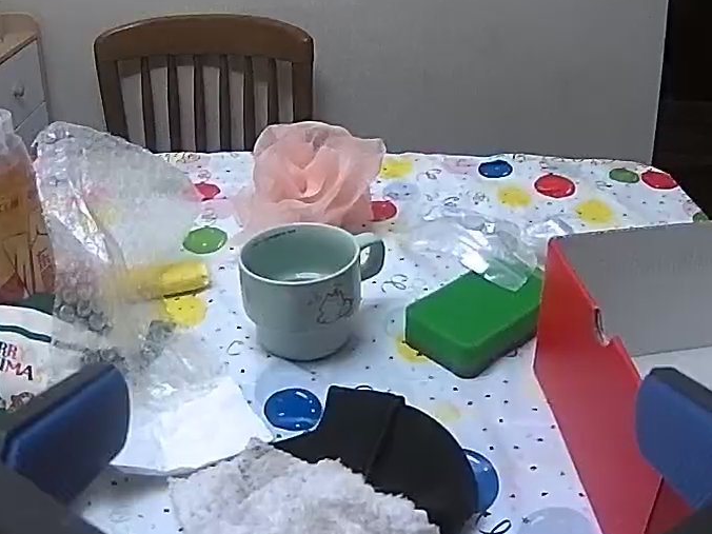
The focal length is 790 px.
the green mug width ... 82 millimetres
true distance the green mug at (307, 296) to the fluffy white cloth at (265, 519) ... 183 millimetres
